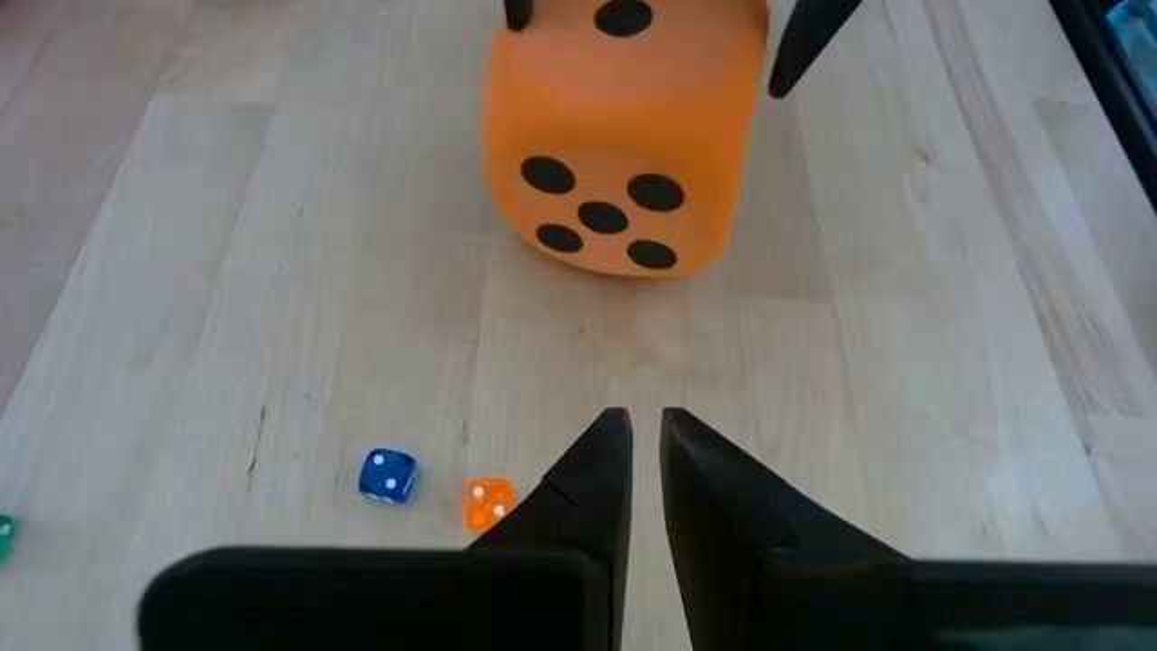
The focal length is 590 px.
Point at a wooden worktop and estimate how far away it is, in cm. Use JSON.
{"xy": [940, 362], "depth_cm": 24.5}
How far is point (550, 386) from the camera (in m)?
0.223
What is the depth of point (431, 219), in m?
0.246
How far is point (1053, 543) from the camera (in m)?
0.219
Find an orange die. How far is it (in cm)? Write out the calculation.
Position in the image: (615, 134)
Edge pixels: (481, 139), (749, 139)
Span in pixels = 749 - 481 = 268 px
Actual span ~ 8.6 cm
Depth = focal length * actual span / span in pixels = 590 * 8.6 / 268 = 18.9 cm
